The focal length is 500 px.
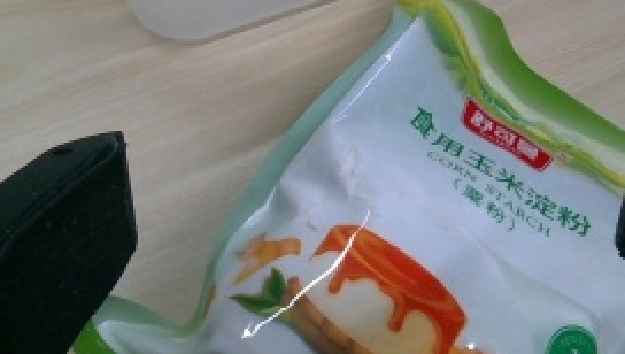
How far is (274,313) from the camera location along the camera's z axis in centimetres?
12.3

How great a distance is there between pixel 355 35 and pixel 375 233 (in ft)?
0.409

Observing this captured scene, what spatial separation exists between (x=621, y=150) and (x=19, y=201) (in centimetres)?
21.9

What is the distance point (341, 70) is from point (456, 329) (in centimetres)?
13.0

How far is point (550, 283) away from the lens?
0.140m

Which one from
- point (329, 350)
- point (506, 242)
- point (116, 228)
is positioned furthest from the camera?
point (506, 242)

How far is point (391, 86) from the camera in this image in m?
0.168

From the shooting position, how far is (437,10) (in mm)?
189

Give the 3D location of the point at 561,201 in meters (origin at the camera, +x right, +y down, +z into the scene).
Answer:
(0.087, 0.008, 0.170)

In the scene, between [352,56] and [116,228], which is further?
[352,56]

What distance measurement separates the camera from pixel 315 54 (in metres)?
0.219

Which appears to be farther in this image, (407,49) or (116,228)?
(407,49)

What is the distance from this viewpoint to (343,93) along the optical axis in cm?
16.4

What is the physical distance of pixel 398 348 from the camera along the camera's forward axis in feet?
0.388

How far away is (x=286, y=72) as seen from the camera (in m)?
0.213

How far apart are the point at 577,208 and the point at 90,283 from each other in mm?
155

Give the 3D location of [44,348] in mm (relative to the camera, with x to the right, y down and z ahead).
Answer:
(-36, 23, 70)

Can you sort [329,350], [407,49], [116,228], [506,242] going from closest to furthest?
[116,228] < [329,350] < [506,242] < [407,49]

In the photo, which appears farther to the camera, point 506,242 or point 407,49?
point 407,49

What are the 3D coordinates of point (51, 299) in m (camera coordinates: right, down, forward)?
(-0.035, 0.017, 0.071)

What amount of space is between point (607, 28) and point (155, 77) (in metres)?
0.231

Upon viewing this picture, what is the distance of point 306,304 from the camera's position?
12.2 cm

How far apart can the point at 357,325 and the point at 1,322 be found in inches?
3.04
